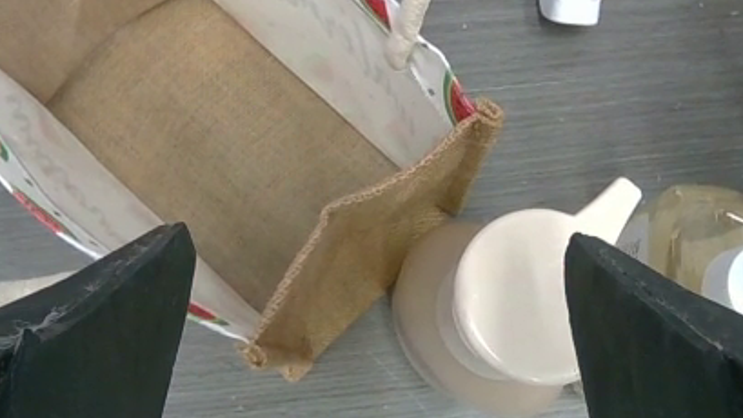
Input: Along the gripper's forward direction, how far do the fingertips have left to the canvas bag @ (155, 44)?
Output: 24.4 centimetres.
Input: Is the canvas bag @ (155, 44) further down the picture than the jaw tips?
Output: No.
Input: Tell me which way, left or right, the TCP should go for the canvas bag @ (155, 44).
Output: Left.
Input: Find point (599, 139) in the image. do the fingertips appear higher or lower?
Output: Lower.
